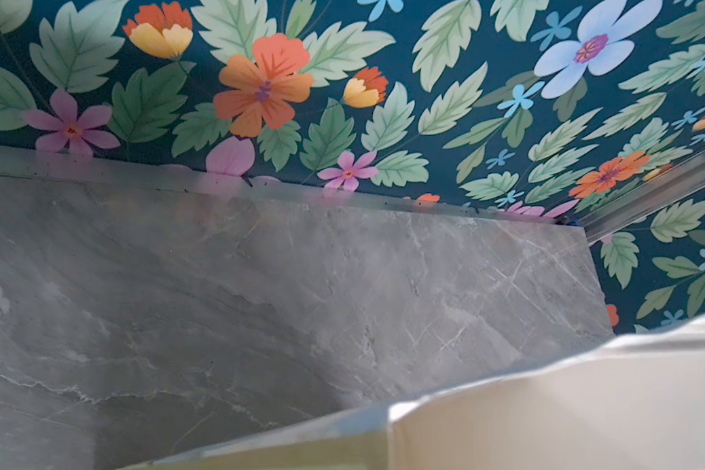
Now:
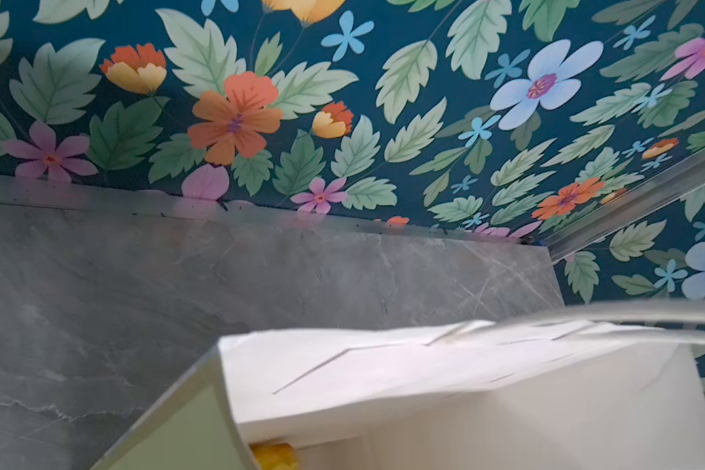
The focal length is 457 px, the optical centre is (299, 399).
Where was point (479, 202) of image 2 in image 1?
[514, 178]
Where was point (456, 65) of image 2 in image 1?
[501, 25]
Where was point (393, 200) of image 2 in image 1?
[424, 175]
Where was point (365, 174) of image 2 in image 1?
[397, 148]
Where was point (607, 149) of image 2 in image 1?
[656, 119]
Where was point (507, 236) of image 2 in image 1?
[541, 215]
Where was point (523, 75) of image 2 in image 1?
[573, 36]
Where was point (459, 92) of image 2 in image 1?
[502, 56]
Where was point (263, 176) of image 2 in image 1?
[290, 149]
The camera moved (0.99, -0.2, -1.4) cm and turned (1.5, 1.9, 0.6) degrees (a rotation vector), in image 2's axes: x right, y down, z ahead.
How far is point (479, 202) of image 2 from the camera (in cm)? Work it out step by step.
In image 1: (514, 178)
Lens distortion: small, but non-square pixels can throw off triangulation
Estimated depth ≈ 56.6 cm
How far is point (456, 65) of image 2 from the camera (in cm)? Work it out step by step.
In image 1: (501, 25)
Lens distortion: small, but non-square pixels can throw off triangulation
Estimated depth ≈ 35.5 cm
